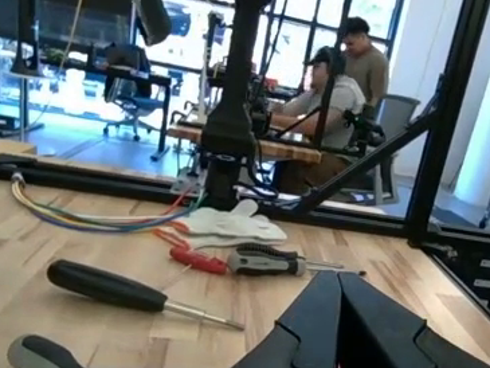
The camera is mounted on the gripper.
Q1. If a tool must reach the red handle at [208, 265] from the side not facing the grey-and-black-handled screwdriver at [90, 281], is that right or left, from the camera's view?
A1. Right

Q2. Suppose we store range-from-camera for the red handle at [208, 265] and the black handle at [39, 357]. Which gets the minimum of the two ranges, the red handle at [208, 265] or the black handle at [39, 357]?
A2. The black handle

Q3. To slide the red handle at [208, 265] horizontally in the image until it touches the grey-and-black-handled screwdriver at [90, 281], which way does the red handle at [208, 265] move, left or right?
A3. Left

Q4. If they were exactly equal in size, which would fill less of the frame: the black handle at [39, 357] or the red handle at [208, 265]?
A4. The red handle

